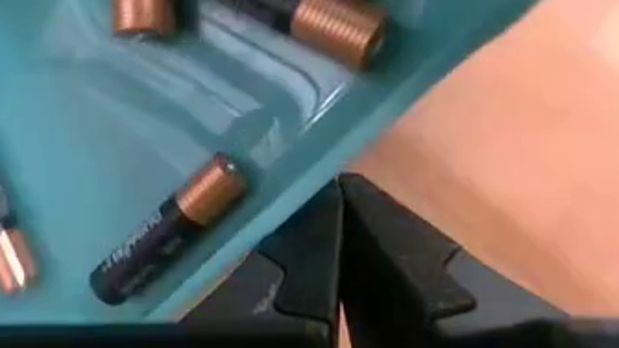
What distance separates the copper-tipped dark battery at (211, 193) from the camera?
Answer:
About 12.7 cm
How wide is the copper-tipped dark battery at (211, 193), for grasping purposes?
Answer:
About 1.0 cm
